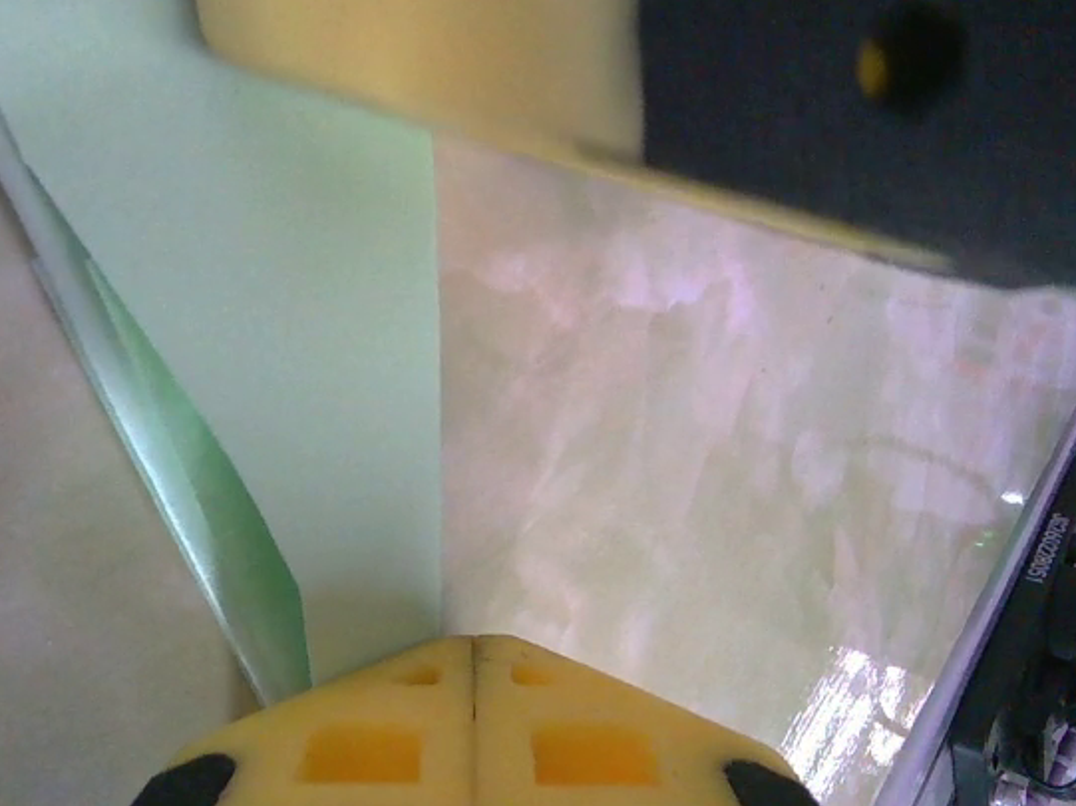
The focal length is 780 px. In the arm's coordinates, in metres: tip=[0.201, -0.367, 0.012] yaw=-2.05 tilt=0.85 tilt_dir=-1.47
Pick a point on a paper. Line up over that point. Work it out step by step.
Paper: at (285, 303)
Spot straight below the gripper: (465, 624)
Offset right in the image ≈ -0.025 m
Offset up in the image ≈ 0.039 m
Image right, in the arm's axes = (cos(yaw), sin(yaw)) = (cos(-2.05), sin(-2.05)) = (-0.461, -0.887)
Image up, in the arm's axes = (-sin(yaw), cos(yaw)) = (0.887, -0.461)
Move = offset right · image right + offset up · image up = -0.025 · (-0.461, -0.887) + 0.039 · (0.887, -0.461) = (0.046, 0.004) m
New position = tip + move = (0.201, -0.367) + (0.046, 0.004) = (0.247, -0.363) m
Distance to move = √(0.046² + 0.004²) = 0.046 m
Already lined up (within 0.02 m)? 0.046 ≥ 0.02, so no
